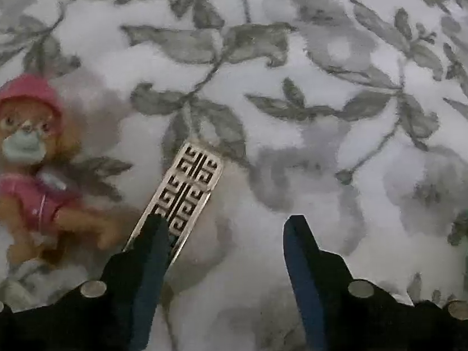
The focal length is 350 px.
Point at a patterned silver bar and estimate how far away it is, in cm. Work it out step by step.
Location: (182, 195)
Endpoints: (155, 192), (198, 217)
Span in the image = sqrt((198 - 155)**2 + (217 - 192)**2) = 50 px
True span ~ 2.0 cm
Depth = focal length * true span / span in the image = 350 * 2.0 / 50 = 14.0 cm
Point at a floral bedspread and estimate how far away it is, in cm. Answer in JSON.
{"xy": [369, 88], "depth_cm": 18.9}
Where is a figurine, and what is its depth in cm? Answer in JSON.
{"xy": [22, 126], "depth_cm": 11.6}
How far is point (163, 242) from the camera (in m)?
0.114
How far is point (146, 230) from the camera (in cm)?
11.2
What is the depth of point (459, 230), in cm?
16.9
